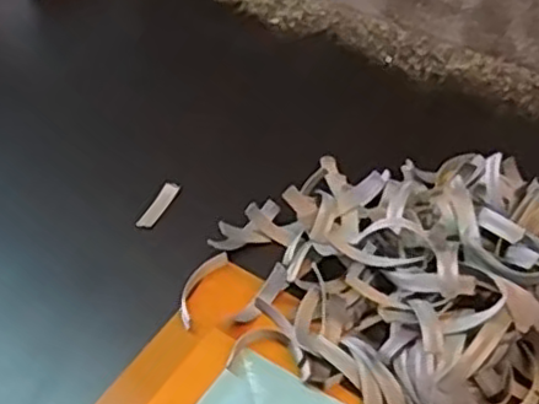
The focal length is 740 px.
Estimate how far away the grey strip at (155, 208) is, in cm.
44.8
